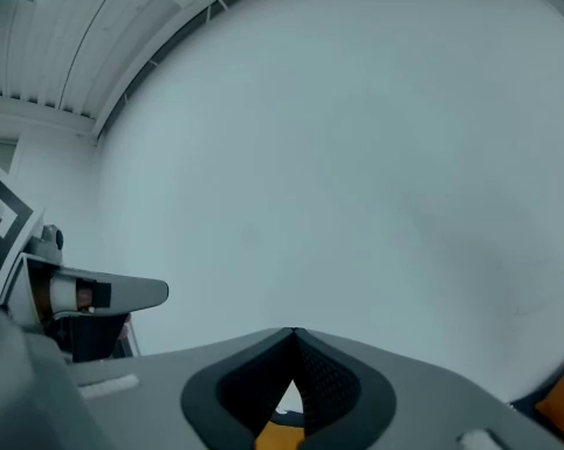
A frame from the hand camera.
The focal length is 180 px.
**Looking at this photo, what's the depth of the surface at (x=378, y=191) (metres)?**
Its depth is about 0.323 m.

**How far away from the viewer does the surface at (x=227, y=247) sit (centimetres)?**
About 48.6 cm.

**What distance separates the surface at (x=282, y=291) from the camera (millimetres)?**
Roughly 403 mm.

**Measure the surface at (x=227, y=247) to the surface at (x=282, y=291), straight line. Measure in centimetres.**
They're about 20.0 cm apart.

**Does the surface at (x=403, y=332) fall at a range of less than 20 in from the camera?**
yes

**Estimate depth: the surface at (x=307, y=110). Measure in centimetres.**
The camera is 40.3 cm from the surface at (x=307, y=110).

